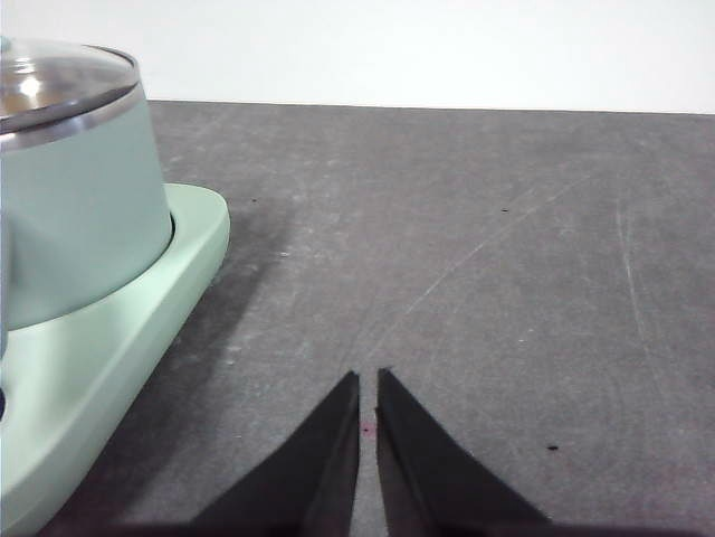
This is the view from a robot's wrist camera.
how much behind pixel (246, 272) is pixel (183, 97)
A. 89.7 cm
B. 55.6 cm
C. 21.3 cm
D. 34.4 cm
D

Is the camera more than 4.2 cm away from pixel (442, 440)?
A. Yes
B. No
A

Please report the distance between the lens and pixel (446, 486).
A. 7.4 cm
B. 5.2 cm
A

